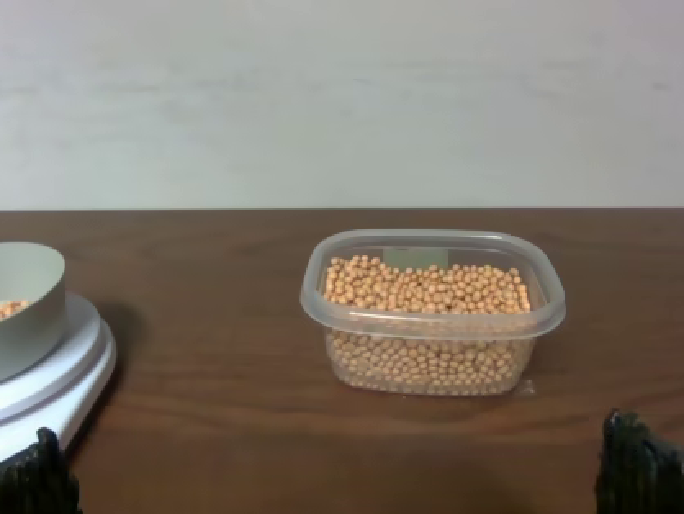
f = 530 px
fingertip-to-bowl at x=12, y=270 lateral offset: 22.0cm left.
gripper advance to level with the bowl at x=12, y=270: 27.1cm.
